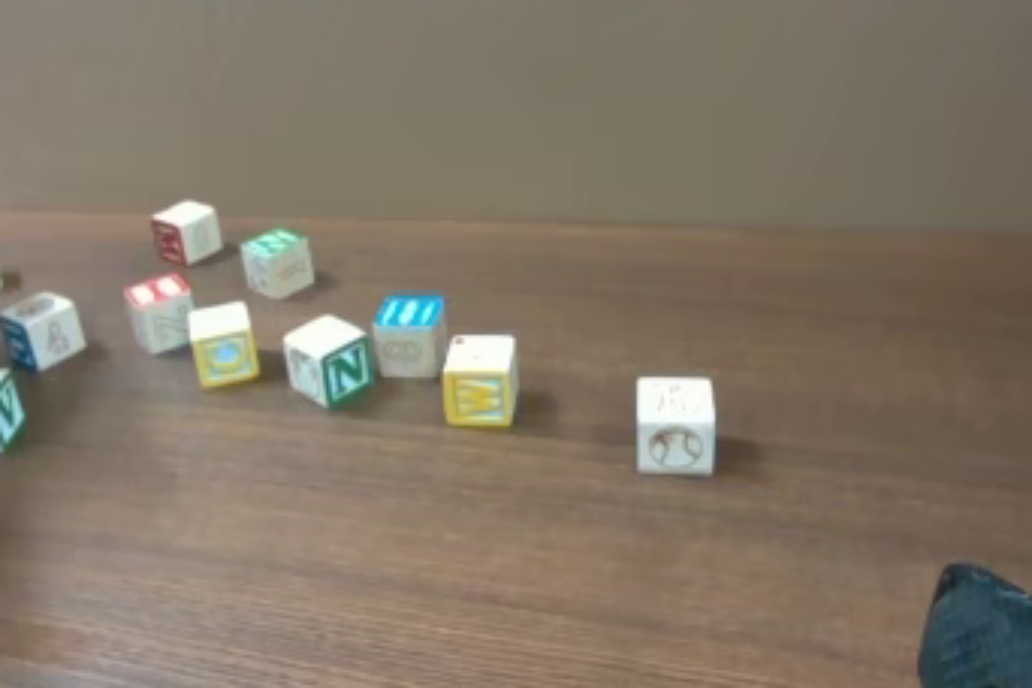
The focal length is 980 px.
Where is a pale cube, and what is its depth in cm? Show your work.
Pixel: (674, 399)
Opposite edges: (675, 378), (675, 472)
Size in pixels = 472 - 378 = 94 px
Real size ≈ 3.8 cm
Distance = focal length × real size / size in pixels = 980 × 3.8 / 94 = 39.6 cm
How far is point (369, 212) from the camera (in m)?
0.686
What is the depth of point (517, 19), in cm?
60.1
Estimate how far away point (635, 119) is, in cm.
60.9
